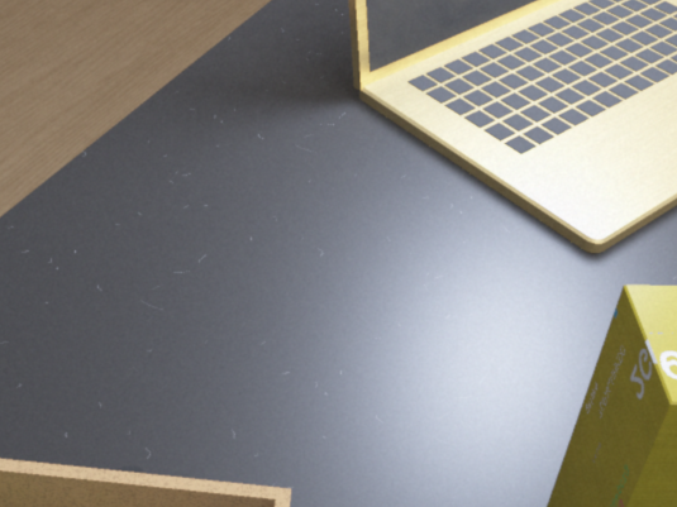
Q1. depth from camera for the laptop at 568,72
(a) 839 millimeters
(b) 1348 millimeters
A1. (a) 839 millimeters

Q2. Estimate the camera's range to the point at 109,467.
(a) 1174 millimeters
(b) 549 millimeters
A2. (b) 549 millimeters

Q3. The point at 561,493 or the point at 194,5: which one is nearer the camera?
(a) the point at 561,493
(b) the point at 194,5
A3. (a) the point at 561,493

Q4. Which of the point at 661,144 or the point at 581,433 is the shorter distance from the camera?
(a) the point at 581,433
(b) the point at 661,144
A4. (a) the point at 581,433

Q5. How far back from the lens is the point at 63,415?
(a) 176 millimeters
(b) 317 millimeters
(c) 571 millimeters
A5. (c) 571 millimeters

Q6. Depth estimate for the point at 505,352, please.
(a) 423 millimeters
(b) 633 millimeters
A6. (b) 633 millimeters

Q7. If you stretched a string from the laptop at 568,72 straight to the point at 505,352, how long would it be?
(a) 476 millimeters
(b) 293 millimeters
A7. (b) 293 millimeters

